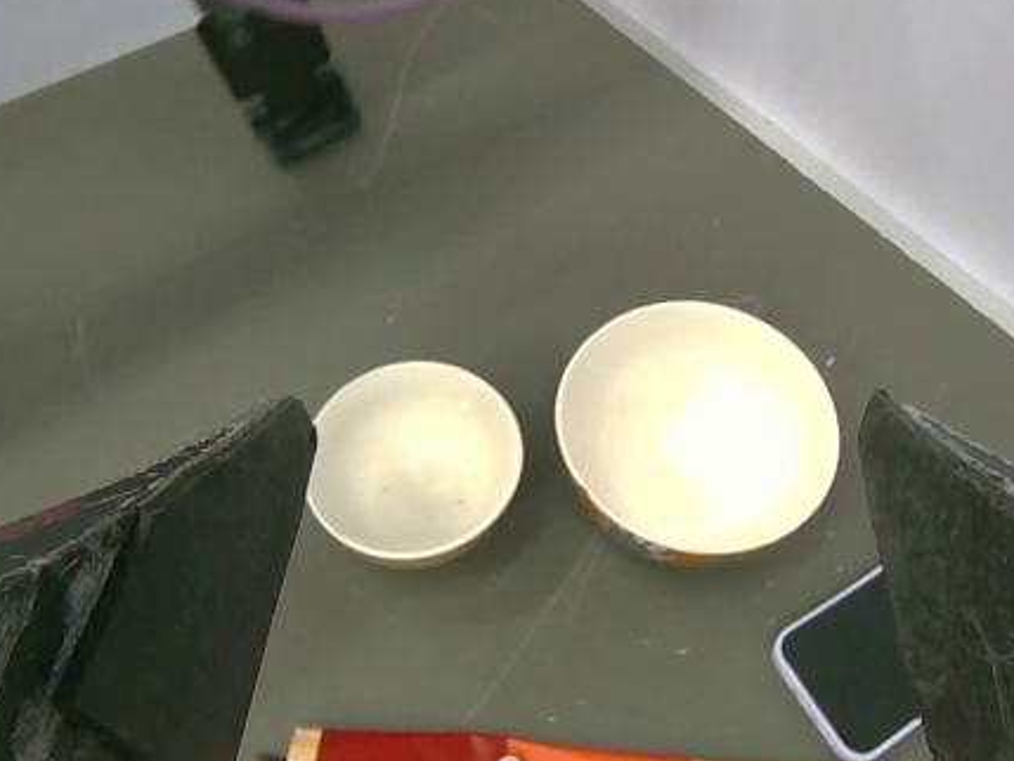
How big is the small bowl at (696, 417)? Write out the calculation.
True size ~ 15.1 cm
Edge pixels: (571, 471), (825, 387)
Size in pixels = sqrt((825 - 571)**2 + (471 - 387)**2) = 268 px
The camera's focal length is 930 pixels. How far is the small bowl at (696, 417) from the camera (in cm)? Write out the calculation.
Depth = focal length * true size / size in pixels = 930 * 15.1 / 268 = 52.4 cm
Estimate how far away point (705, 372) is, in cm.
56.6
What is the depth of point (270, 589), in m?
0.131
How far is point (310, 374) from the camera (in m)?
0.583
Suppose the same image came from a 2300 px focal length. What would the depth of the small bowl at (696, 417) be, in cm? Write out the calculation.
Depth = focal length * true size / size in pixels = 2300 * 15.1 / 268 = 129.6 cm
